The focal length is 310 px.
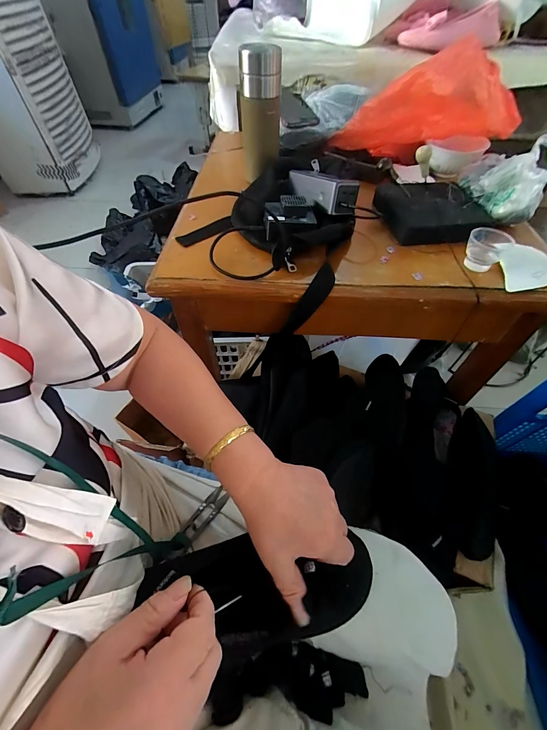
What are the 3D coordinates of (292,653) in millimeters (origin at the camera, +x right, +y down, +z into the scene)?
(22, 324, 346)

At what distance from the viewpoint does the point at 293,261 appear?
1.507 ft

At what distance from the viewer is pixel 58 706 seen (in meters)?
0.18

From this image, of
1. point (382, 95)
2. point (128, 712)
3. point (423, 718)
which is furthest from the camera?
point (382, 95)

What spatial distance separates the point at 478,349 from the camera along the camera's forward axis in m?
0.58

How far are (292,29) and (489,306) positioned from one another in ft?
2.83

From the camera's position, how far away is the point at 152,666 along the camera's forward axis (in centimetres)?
18.6

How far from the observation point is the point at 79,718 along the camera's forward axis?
17.6cm

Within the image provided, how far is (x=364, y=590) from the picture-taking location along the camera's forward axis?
12.39 inches

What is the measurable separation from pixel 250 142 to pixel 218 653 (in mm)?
789

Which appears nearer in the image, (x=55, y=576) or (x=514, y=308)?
(x=55, y=576)

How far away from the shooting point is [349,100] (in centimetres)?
66.7

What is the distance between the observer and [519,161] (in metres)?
0.48

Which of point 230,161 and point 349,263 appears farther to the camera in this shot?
point 230,161

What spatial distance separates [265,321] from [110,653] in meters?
0.41

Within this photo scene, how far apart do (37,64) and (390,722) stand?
104.69 inches

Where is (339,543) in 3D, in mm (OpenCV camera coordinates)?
(59, 159, 274)

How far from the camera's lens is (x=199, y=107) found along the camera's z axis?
1.77 m

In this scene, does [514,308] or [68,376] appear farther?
[514,308]

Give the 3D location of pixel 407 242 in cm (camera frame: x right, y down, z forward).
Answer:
(21.4, -19.6, 49.0)

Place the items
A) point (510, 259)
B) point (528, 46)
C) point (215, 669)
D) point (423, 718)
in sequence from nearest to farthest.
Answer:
point (215, 669) → point (423, 718) → point (510, 259) → point (528, 46)

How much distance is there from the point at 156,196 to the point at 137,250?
16.80 inches

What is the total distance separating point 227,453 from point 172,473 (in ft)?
0.57
